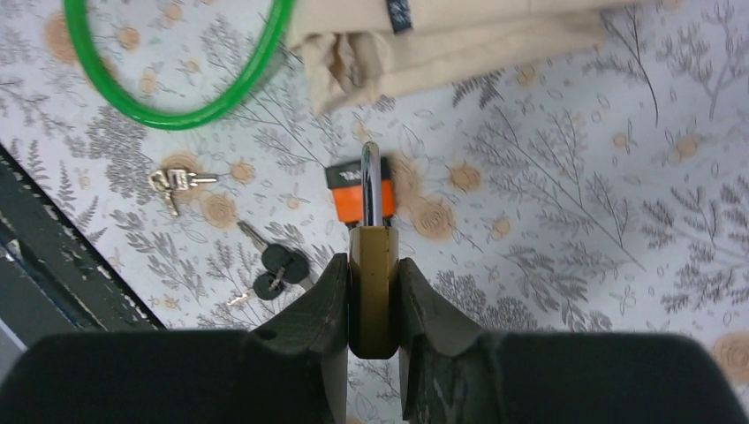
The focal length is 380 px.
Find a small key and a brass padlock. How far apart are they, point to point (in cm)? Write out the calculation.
Small key: at (183, 180), depth: about 30.8 cm
Brass padlock: at (373, 255), depth: about 11.5 cm
Offset across the image: about 16.2 cm
Depth offset = 30.8 - 11.5 = 19.3 cm
Straight-line distance = sqrt(offset across the image^2 + depth offset^2) = sqrt(16.2^2 + 19.3^2) = 25.2 cm
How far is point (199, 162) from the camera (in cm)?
30.7
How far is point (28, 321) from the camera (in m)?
0.35
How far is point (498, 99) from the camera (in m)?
0.27
